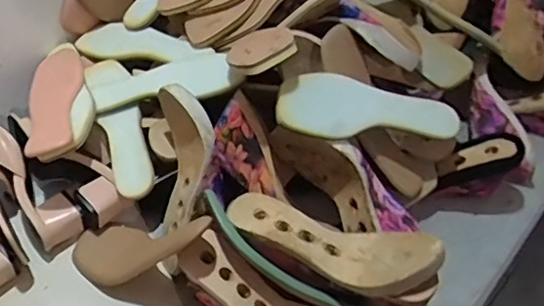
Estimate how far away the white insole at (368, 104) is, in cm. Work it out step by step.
Edge pixels: (278, 95), (458, 134)
True span ~ 22.7 cm
Apparent span = sqrt((458 - 278)**2 + (134 - 95)**2) = 184 px
Focal length ~ 550 px
Distance from the camera = focal length * true span / apparent span = 550 * 22.7 / 184 = 67.9 cm
